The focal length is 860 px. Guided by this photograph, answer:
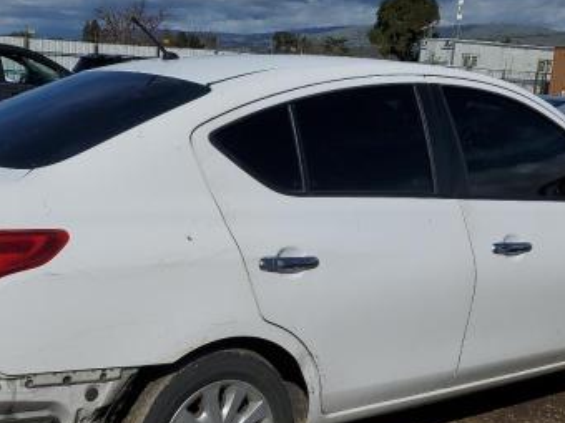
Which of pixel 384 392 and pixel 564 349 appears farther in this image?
pixel 564 349

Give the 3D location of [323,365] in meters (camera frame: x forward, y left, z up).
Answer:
(3.29, -0.16, -0.59)

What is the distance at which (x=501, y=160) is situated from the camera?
3.94 metres

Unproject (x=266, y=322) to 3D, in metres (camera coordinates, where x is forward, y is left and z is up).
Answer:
(3.07, 0.06, -0.40)

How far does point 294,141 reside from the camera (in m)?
3.30

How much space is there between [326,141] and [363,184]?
0.23m

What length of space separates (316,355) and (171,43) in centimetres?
3955

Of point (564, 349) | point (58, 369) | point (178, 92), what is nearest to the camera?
point (58, 369)

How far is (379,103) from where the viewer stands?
11.9 ft

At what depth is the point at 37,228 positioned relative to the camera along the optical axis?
2.65m

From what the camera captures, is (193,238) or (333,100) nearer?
(193,238)

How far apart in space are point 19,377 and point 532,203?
8.06ft

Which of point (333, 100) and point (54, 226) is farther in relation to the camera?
point (333, 100)

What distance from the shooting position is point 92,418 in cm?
278

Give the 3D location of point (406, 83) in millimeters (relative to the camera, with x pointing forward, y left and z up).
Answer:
(3736, -519, 535)

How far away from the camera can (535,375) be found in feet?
14.0

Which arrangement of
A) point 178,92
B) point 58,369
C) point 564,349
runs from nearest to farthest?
1. point 58,369
2. point 178,92
3. point 564,349

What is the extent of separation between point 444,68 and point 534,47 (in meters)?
46.5

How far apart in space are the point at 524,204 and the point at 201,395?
179 cm

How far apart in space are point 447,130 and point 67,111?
5.24 ft

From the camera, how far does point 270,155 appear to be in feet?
10.5

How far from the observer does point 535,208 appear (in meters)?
3.99

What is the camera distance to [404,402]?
3.69 metres
